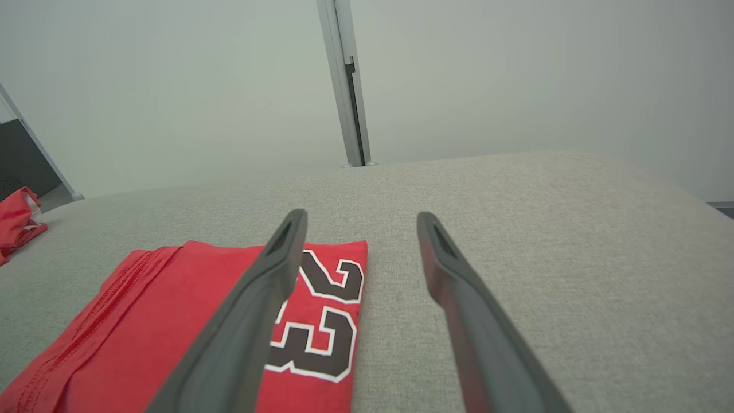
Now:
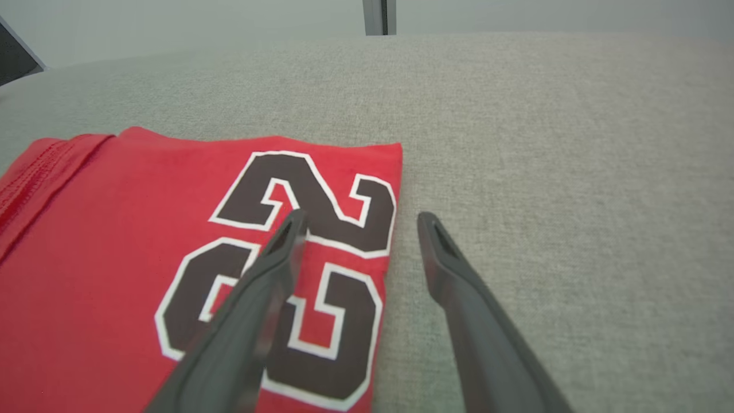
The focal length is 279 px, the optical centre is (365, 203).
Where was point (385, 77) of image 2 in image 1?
[358, 199]
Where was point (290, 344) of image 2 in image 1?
[306, 350]
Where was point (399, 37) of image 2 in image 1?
[368, 169]
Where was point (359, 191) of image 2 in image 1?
[341, 269]
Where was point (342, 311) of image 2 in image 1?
[333, 330]
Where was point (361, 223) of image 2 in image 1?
[343, 285]
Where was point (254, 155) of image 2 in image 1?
hidden
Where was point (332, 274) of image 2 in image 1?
[328, 312]
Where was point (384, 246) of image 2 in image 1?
[357, 298]
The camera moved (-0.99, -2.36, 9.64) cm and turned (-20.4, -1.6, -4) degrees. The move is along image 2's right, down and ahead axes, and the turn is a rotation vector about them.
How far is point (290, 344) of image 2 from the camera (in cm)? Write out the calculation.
In image 1: (306, 350)
Lens distortion: small
Without the rotation = (306, 350) rotated by (20.4, 1.6, 4) degrees = (314, 235)
Parallax in y = 235 - 344 = -109 px
Pixels from centre = 235 - 203 = 32 px
Depth = (focal length × move down - pixels from centre × move ahead) / parallax = (279 × (-2.36) - 32 × 9.64) / (-109) = (-658.44 - 308.48) / (-109) = -966.92 / (-109) = 8.9 cm
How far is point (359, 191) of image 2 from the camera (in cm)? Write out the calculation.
In image 1: (341, 269)
Lens distortion: small
Without the rotation = (341, 269) rotated by (20.4, 1.6, 4) degrees = (348, 167)
Parallax in y = 167 - 191 = -24 px
Pixels from centre = 167 - 203 = -36 px
Depth = (focal length × move down - pixels from centre × move ahead) / parallax = (279 × (-2.36) - (-36) × 9.64) / (-24) = (-658.44 - (-347.04)) / (-24) = -311.4 / (-24) = 13.0 cm
